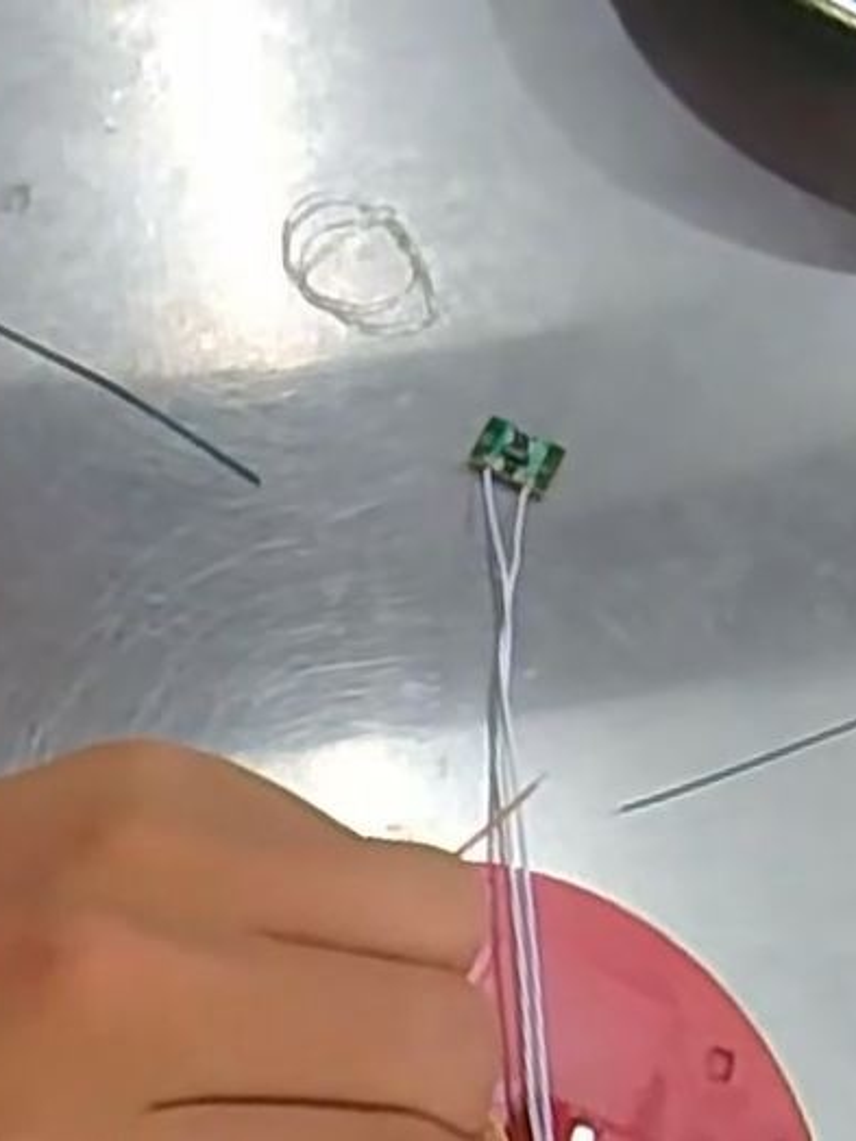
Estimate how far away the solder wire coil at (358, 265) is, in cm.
32.3
